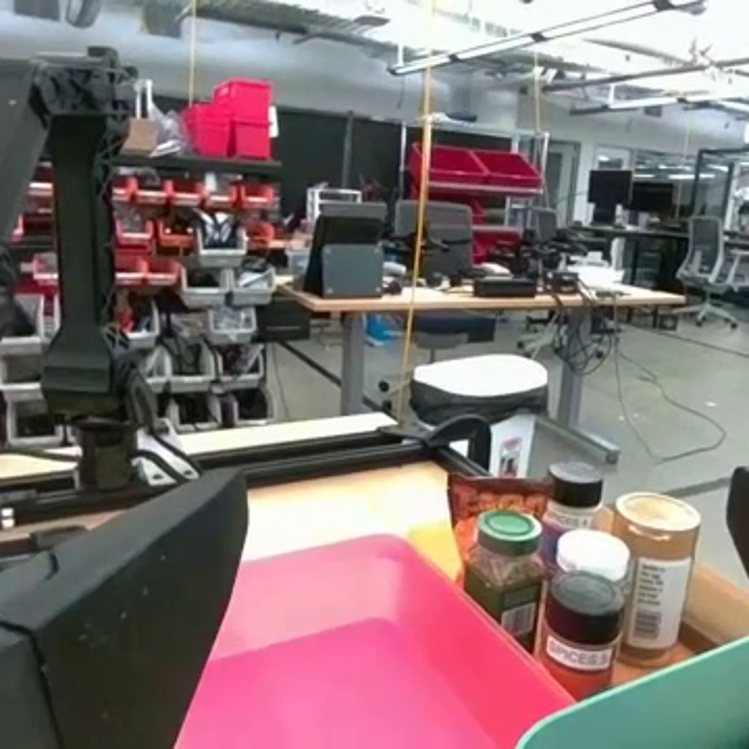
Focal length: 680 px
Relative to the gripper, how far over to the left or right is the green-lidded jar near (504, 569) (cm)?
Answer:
4.3 to the right
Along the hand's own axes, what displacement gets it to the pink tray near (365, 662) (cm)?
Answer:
5.1 to the left, 29.9 down, 28.0 forward
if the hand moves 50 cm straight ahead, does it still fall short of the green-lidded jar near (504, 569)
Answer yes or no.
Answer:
No.
